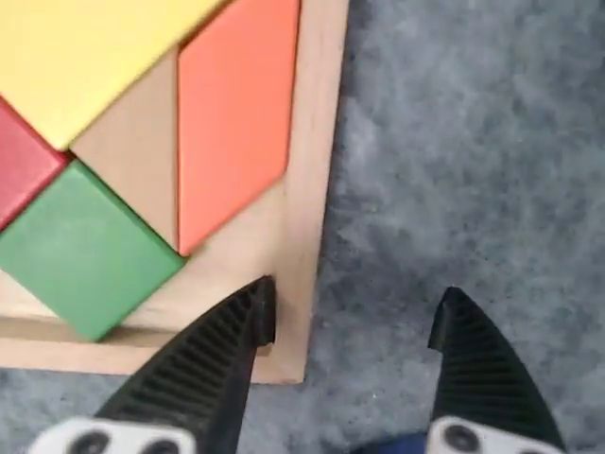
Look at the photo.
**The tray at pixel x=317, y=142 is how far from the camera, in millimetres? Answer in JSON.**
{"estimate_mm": 100}

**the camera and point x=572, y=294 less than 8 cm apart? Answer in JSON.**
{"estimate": false}

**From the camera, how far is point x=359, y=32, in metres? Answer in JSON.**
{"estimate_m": 0.101}

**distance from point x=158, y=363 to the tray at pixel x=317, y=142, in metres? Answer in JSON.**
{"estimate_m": 0.060}

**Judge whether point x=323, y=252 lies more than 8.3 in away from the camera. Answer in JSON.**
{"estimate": false}

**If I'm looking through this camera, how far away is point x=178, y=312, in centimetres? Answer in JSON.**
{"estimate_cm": 12.5}

